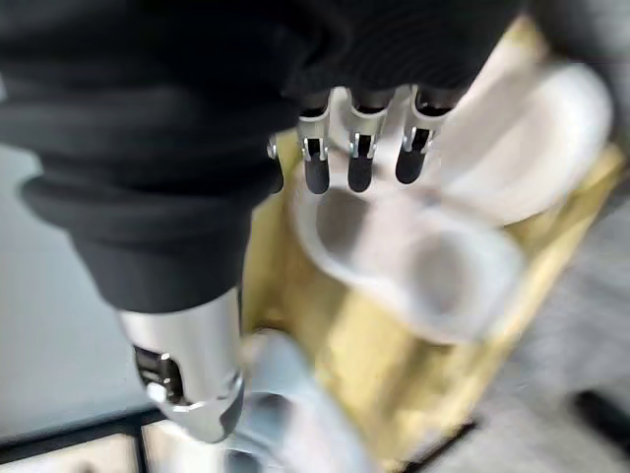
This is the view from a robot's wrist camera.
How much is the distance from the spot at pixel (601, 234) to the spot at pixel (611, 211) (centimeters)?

3.5

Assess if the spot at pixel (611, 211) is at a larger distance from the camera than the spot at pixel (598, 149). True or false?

true

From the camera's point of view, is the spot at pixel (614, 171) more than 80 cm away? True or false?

false

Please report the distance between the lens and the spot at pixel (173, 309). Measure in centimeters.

5.8

